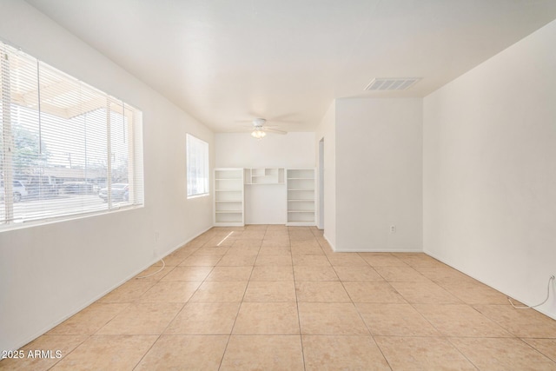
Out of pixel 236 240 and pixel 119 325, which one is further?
pixel 236 240

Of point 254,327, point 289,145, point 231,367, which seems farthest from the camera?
point 289,145

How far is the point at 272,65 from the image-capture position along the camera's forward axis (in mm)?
2834

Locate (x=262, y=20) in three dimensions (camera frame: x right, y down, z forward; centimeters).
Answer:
(-13, -144, 205)

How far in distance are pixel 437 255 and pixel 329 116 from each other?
3.06m

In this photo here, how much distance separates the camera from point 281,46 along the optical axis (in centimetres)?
244

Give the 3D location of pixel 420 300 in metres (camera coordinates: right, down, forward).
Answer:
(1.53, 1.24, 2.52)

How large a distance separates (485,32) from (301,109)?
2.85 metres

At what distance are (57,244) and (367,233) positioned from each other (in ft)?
13.6

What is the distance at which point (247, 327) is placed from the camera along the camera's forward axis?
6.69 feet

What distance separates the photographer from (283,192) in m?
7.00

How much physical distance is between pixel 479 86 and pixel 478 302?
2.55 m

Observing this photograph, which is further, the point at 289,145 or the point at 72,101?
the point at 289,145

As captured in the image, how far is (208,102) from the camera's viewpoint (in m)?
4.22

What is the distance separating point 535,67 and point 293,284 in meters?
3.41

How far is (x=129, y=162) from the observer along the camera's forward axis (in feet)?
10.4

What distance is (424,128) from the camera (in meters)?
4.09

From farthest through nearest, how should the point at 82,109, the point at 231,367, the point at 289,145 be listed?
1. the point at 289,145
2. the point at 82,109
3. the point at 231,367

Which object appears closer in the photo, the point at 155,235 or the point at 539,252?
the point at 539,252

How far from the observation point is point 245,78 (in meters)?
3.20

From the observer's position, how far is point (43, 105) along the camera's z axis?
2.01 metres

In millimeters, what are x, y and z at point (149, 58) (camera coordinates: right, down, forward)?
(-1471, -1456, 2688)

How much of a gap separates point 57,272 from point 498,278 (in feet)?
14.9
